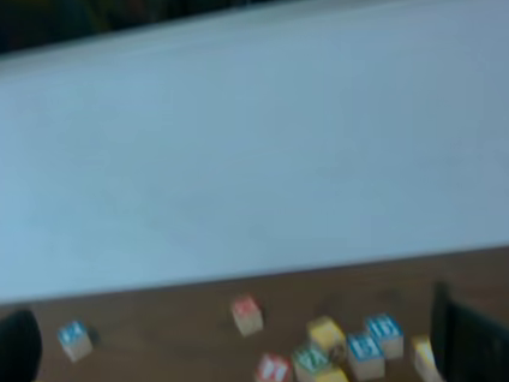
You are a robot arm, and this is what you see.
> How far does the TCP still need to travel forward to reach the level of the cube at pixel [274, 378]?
0.220m
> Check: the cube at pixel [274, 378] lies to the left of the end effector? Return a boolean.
false
